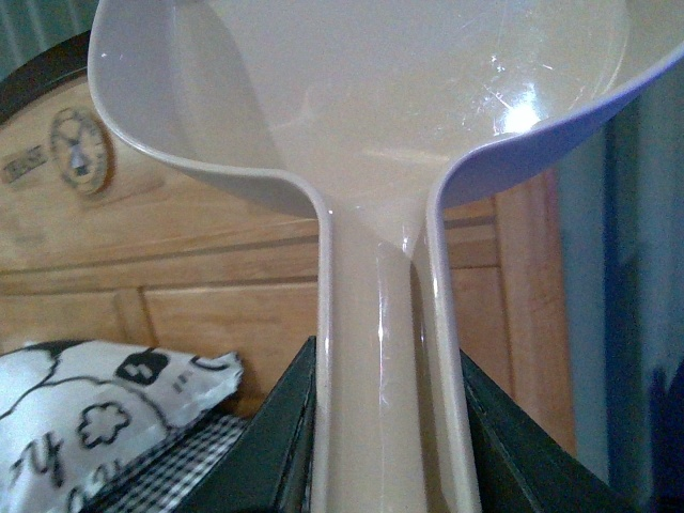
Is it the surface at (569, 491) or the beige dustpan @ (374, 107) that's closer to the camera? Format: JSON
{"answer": "surface at (569, 491)"}
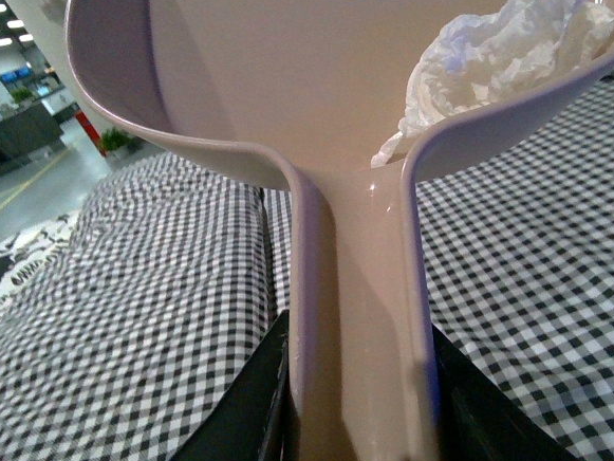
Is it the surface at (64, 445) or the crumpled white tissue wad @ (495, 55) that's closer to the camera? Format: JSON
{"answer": "surface at (64, 445)"}
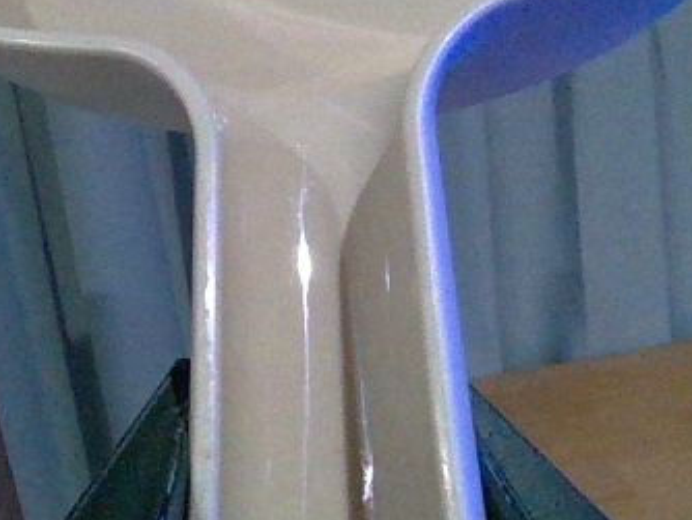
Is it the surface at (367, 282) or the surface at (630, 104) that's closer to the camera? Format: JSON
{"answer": "surface at (367, 282)"}
